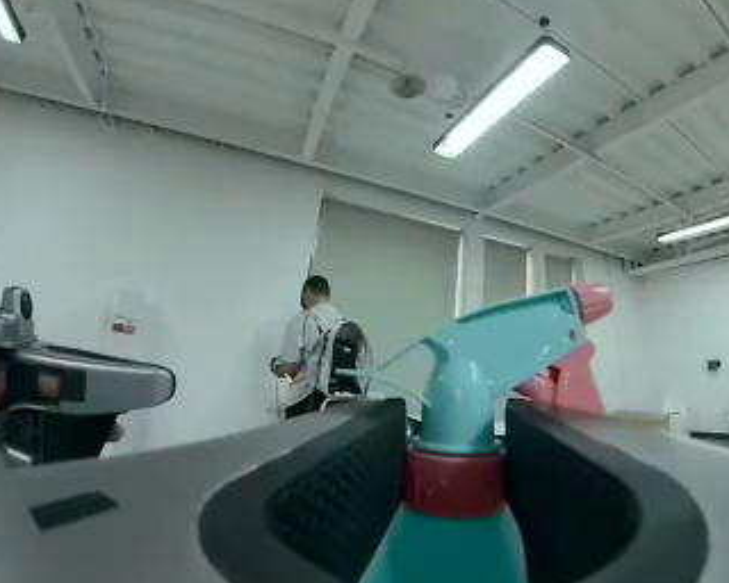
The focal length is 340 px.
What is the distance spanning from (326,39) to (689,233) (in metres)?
3.815

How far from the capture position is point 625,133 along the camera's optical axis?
170.9 cm

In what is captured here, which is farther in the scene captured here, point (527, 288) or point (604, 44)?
point (527, 288)

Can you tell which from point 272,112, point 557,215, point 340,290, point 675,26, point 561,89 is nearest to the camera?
point 675,26

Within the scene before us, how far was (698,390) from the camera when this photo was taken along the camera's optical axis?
298.4 centimetres

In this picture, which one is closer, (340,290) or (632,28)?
(632,28)

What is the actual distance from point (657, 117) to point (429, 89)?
4.925 ft

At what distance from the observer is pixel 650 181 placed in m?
2.412

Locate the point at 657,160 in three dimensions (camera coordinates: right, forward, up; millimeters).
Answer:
(2464, 2093, 1086)

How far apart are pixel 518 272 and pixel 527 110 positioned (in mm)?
2157

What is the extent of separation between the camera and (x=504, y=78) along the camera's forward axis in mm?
1415

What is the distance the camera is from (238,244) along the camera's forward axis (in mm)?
2868

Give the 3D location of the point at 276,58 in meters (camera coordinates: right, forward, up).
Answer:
(-0.647, 1.977, 1.468)

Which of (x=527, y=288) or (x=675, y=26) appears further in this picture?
(x=527, y=288)

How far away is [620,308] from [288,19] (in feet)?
16.316

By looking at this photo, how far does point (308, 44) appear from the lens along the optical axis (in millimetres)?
1826

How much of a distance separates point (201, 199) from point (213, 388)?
4.878ft

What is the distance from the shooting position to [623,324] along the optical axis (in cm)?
388.1

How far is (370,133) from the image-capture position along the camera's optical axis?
2.655 meters

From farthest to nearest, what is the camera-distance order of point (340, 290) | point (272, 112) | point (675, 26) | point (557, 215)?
1. point (557, 215)
2. point (340, 290)
3. point (272, 112)
4. point (675, 26)

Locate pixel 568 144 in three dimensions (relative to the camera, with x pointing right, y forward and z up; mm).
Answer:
(1386, 1952, 1017)

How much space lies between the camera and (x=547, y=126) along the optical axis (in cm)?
209.3

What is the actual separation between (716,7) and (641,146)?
136.9 cm
